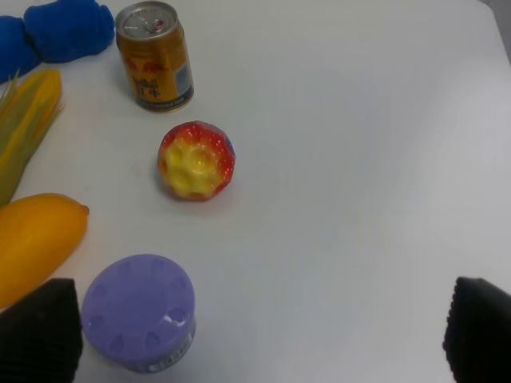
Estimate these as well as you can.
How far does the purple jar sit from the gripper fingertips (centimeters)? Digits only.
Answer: 20.8
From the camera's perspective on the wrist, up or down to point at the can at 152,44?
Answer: up
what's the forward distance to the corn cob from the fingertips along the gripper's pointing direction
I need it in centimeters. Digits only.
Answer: 34.6
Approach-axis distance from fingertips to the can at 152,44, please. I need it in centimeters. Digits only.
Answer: 34.2
